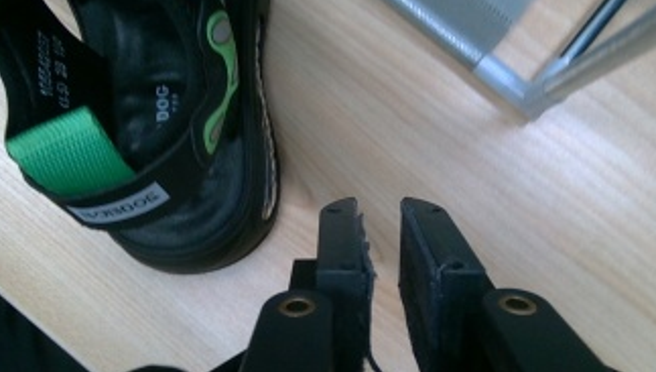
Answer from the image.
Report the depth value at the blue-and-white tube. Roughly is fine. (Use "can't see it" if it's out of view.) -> can't see it
From where this photo was taken, how far away is the green heel strap? Roughly is fine. (Use "can't see it" if it's out of view.) -> 105 millimeters
